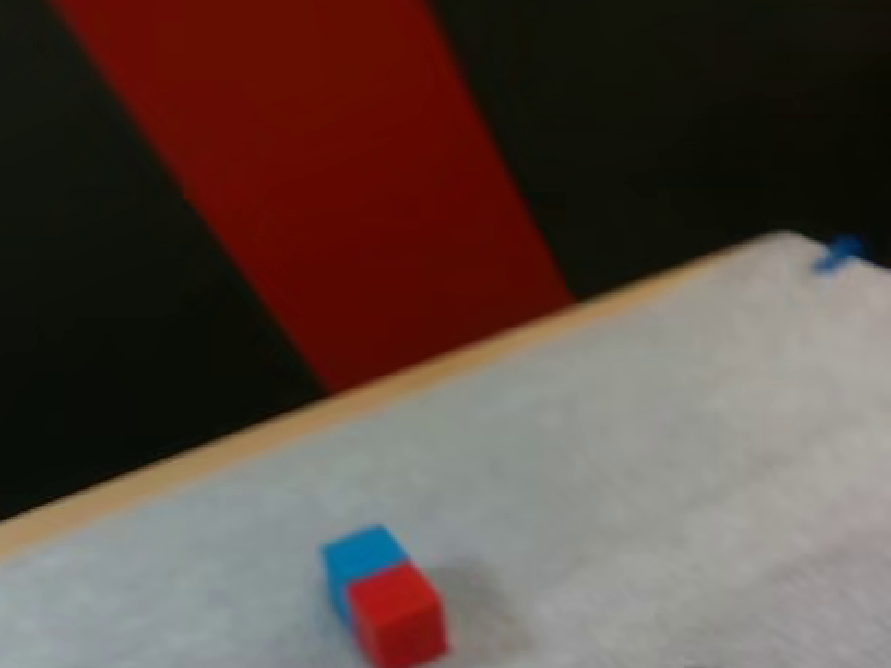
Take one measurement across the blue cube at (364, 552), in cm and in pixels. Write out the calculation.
True span ~ 4.9 cm
Endpoints: (330, 595), (384, 528)
Span in pixels = sqrt((384 - 330)**2 + (595 - 528)**2) = 86 px
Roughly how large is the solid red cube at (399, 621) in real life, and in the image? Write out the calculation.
True span ~ 5.2 cm
Endpoints: (380, 572), (417, 665)
Span in pixels = sqrt((417 - 380)**2 + (665 - 572)**2) = 100 px
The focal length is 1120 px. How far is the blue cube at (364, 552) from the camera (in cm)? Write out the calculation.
Distance = focal length * true span / span in pixels = 1120 * 4.9 / 86 = 63.8 cm
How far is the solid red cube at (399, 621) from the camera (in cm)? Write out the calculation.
Distance = focal length * true span / span in pixels = 1120 * 5.2 / 100 = 58.2 cm
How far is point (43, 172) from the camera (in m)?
1.004
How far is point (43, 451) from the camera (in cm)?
112.6
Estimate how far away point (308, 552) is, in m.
0.701
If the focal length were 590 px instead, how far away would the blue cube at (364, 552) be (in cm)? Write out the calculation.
Distance = focal length * true span / span in pixels = 590 * 4.9 / 86 = 33.6 cm
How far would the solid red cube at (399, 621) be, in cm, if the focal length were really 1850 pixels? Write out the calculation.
Distance = focal length * true span / span in pixels = 1850 * 5.2 / 100 = 96.2 cm
